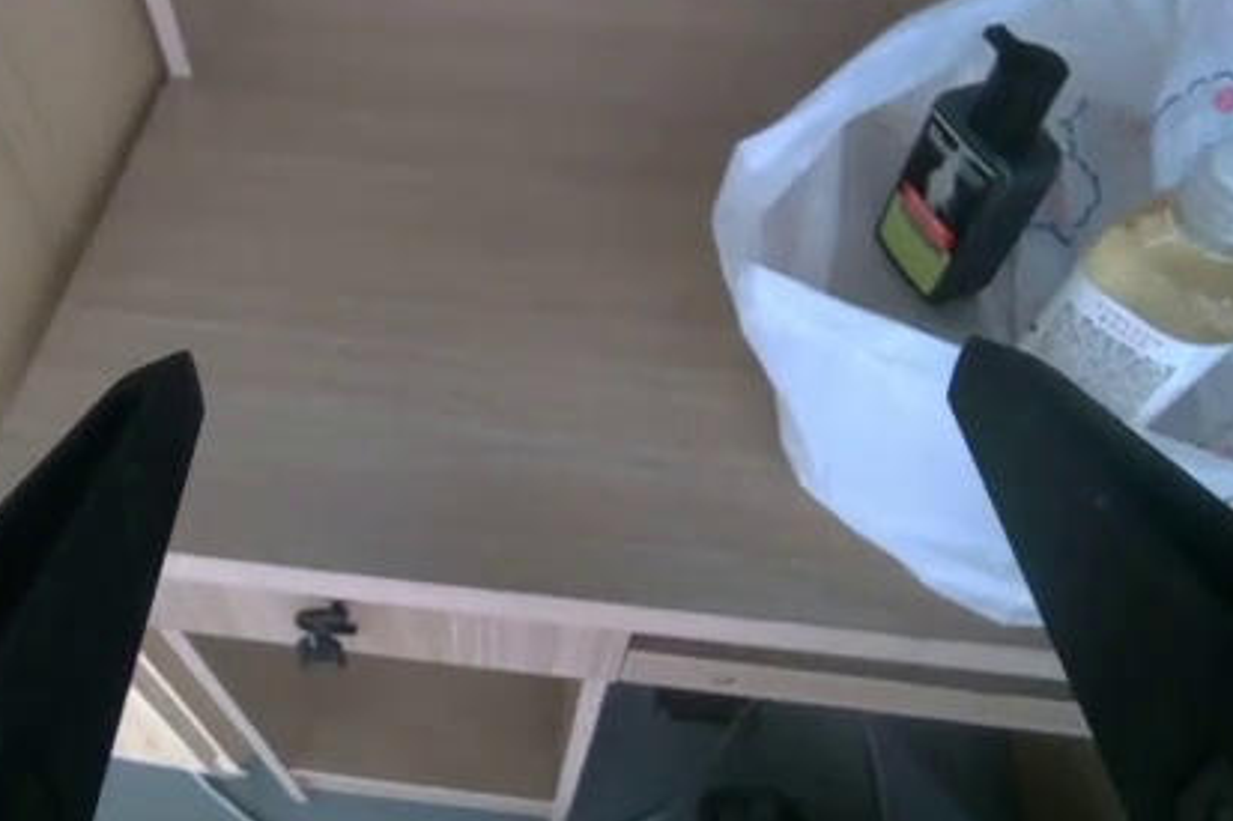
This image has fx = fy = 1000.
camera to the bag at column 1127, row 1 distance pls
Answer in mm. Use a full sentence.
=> The distance from the camera to the bag at column 1127, row 1 is 484 mm.
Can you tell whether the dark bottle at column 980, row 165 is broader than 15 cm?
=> no
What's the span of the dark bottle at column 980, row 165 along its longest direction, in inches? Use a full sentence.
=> At its longest, the dark bottle at column 980, row 165 measures roughly 5 in.
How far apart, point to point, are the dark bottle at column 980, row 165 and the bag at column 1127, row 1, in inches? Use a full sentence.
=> The straight-line distance between the dark bottle at column 980, row 165 and the bag at column 1127, row 1 is 5 in.
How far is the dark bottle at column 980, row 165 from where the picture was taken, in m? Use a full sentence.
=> In camera coordinates, the dark bottle at column 980, row 165 has a depth of 0.46 m.
